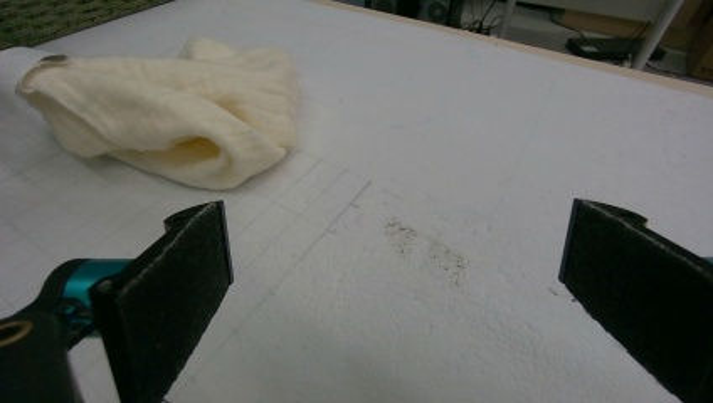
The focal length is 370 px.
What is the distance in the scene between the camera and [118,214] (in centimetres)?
21.2

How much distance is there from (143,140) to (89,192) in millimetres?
55

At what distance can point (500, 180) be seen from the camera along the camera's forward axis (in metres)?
0.237

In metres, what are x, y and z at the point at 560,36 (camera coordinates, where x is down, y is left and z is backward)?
(-0.938, -1.162, -2.060)

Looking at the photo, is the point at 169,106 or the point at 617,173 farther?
the point at 617,173

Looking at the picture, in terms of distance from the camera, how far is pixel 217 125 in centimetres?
20.3

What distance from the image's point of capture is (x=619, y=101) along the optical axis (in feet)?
1.020

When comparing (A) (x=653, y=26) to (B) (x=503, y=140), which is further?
(A) (x=653, y=26)

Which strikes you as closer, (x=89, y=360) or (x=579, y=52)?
(x=89, y=360)

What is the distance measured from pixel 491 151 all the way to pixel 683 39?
2276 mm

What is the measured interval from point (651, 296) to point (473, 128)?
224mm

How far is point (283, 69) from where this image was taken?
10.80 inches

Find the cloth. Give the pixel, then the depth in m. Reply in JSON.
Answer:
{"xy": [167, 108], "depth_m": 0.198}

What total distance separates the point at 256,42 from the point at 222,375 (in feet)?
1.125

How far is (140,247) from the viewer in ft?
0.641

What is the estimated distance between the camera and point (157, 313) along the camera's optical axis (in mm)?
62

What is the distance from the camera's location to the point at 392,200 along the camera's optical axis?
0.223 metres

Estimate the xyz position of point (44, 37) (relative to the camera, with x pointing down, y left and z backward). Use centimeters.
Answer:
(-17.0, 32.4, -37.8)
